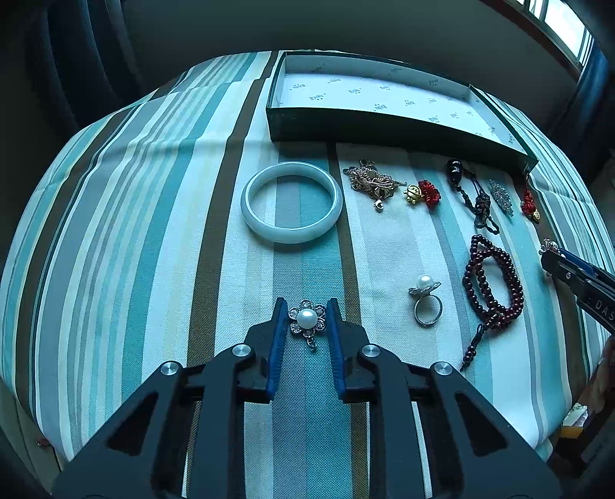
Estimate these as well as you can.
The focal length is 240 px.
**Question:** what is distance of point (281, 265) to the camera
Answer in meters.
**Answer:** The camera is 0.140 meters from point (281, 265).

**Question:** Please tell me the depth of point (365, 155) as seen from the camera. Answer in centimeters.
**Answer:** That's 19.0 centimeters.

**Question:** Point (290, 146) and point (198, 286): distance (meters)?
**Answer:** Around 0.137 meters, point to point.

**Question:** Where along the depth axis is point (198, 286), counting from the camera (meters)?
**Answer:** I'd estimate 0.132 meters.

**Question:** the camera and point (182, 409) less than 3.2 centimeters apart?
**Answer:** no

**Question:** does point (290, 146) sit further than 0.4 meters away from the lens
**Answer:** no

